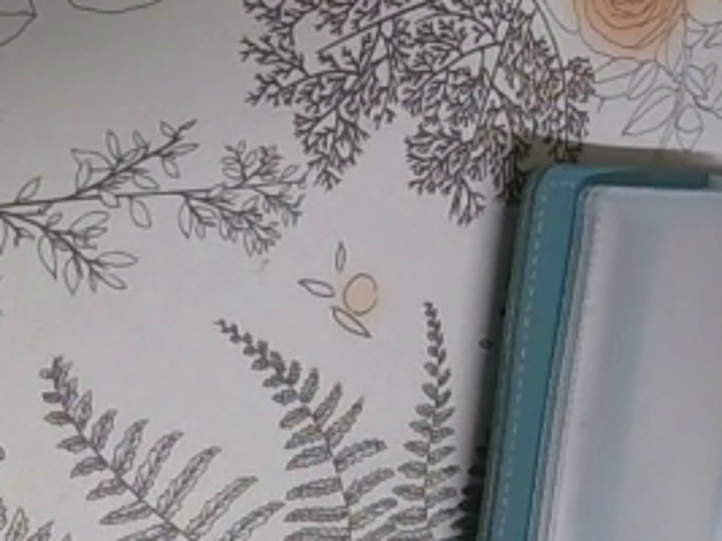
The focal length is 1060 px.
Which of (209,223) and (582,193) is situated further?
(582,193)

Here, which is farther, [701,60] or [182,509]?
[701,60]

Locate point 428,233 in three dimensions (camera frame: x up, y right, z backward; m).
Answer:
(0.007, 0.012, -0.193)

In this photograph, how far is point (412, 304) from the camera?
0.635ft

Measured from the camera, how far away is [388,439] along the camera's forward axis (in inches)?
7.72

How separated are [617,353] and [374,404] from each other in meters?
0.054

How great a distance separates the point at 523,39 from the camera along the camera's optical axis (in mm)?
198

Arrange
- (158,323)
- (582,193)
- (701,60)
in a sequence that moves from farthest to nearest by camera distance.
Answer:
(701,60)
(582,193)
(158,323)

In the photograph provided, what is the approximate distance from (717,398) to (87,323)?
0.485 feet

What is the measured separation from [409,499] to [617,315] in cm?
5.5

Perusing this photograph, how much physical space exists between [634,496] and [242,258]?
10.8 centimetres

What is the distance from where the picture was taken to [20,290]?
0.484 ft

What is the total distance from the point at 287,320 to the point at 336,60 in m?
0.044

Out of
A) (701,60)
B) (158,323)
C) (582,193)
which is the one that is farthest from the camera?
(701,60)

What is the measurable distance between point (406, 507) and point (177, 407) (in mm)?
57

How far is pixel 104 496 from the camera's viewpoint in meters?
0.162

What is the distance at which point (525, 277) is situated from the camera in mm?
197

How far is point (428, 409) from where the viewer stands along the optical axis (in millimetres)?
201

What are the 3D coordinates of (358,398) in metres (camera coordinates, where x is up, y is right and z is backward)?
(-0.023, -0.001, -0.190)

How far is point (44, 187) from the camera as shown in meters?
0.147

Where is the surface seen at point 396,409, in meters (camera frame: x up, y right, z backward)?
(-0.025, 0.006, -0.196)

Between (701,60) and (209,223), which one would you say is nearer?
(209,223)

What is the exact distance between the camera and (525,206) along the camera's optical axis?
7.79 inches
